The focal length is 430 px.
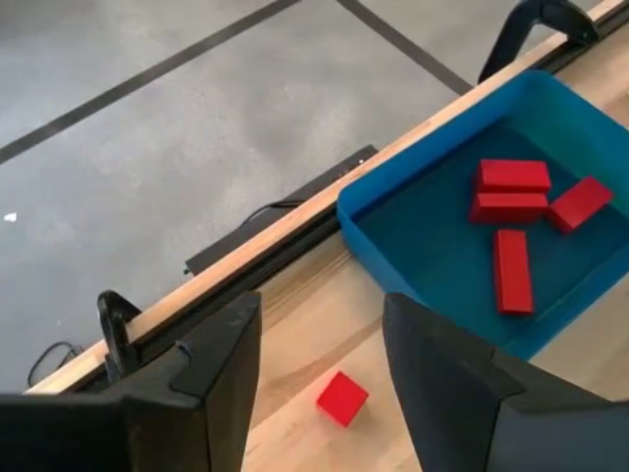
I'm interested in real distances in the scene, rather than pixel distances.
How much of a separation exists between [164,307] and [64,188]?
1.380m

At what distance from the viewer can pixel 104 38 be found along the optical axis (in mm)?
1832

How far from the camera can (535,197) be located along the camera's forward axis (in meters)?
0.392

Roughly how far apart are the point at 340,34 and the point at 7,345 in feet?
5.507

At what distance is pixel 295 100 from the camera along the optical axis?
1.640 metres

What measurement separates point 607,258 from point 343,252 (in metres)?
0.239

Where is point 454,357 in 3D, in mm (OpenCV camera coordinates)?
(23, 20, 73)

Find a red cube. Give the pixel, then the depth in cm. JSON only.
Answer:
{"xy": [342, 396], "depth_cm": 31.9}

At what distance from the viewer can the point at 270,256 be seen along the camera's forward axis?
390 mm

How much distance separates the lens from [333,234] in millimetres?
411

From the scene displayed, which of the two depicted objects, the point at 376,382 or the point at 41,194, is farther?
the point at 41,194

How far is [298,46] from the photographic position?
177.5cm

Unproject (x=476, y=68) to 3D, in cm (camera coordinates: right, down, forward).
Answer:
(62.8, -65.1, 168.7)

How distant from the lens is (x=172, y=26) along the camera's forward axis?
72.86 inches

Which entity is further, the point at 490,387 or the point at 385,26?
the point at 385,26

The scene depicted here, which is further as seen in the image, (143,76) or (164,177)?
(143,76)

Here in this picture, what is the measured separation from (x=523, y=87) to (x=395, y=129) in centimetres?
116.1

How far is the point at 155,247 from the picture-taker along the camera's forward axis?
1376 mm
